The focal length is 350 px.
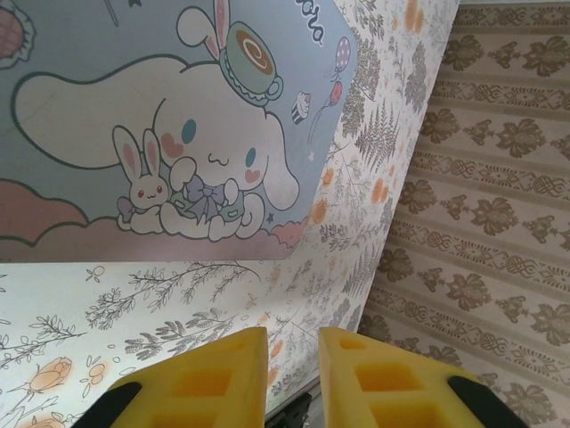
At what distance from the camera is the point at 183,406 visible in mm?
59

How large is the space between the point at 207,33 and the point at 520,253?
0.64 meters

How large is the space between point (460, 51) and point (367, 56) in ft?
1.30

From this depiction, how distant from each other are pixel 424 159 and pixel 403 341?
14.00 inches

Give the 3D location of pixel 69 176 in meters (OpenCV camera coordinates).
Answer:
(-0.056, -0.010, 0.088)

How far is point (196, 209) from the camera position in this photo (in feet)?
0.42

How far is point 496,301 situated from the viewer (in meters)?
0.59

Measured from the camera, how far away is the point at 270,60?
136 millimetres

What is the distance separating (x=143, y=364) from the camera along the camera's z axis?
0.23 m

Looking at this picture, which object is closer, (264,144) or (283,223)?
(264,144)

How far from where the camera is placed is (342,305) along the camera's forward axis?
0.55 meters

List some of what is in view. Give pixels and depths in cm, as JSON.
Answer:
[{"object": "floral counter", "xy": [133, 303], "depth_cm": 20.9}]

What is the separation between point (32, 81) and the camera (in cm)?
7.6

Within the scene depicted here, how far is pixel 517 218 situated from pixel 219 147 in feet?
2.04

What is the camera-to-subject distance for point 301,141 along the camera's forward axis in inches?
6.80

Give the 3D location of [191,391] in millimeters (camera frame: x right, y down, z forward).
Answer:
(-20, 36, 71)

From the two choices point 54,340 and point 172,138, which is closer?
point 172,138

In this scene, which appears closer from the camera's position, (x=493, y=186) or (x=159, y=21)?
(x=159, y=21)
